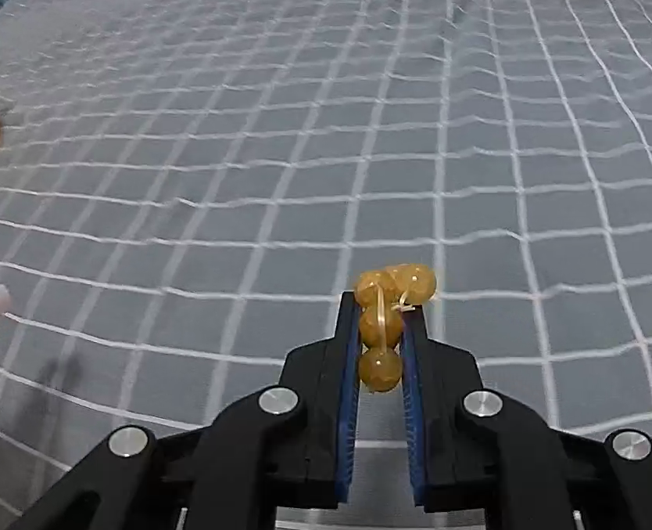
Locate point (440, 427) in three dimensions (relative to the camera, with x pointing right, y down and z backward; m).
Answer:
(0.018, 0.027, -0.073)

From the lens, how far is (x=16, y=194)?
1.162 ft

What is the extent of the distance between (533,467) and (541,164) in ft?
0.86

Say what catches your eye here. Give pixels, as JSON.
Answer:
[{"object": "yellow amber bead bracelet", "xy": [385, 323]}]

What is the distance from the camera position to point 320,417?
3.05 inches

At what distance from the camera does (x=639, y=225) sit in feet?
0.76

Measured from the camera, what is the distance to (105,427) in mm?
214

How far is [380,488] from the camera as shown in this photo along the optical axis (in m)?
0.18

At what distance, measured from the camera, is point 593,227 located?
0.784ft

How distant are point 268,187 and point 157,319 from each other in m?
0.11

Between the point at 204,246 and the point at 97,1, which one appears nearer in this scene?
the point at 204,246

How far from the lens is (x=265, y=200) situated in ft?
0.99

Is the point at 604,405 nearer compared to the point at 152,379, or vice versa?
the point at 604,405

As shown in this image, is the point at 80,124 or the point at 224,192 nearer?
the point at 224,192

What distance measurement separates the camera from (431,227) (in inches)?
10.30

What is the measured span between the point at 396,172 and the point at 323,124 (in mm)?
83

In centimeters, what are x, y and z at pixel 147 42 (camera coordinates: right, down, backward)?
(-23.3, -26.6, -52.8)

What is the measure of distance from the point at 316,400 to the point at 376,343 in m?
0.04
